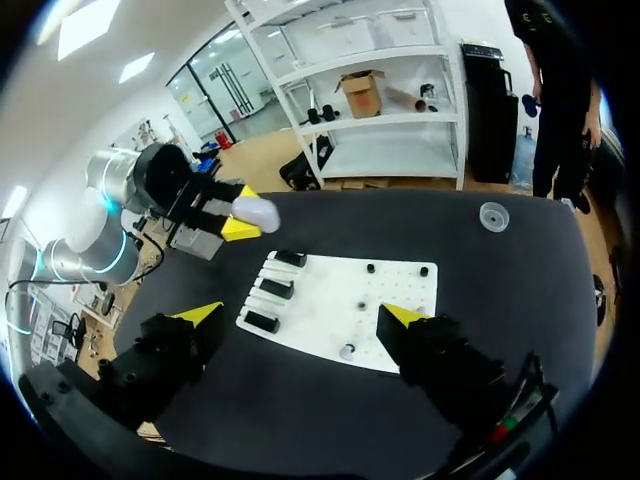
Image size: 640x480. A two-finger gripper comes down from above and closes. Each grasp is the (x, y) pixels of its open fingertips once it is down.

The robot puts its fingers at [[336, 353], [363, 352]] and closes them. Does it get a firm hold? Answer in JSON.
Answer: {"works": true}

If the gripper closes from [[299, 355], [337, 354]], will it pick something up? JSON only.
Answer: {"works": false, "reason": "misses"}

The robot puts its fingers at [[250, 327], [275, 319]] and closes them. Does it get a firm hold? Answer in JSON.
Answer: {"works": false, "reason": "finger_hits_object"}

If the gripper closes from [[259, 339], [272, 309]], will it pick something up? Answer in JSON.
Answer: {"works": true}

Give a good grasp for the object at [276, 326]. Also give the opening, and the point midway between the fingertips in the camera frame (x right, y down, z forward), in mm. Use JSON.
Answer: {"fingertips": [[261, 337], [272, 313]], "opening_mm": 42, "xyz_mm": [-62, 140, 297]}

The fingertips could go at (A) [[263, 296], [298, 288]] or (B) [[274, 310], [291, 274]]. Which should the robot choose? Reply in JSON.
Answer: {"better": "B", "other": "finger_hits_object"}

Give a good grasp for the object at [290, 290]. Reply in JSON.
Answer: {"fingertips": [[276, 304], [285, 280]]}

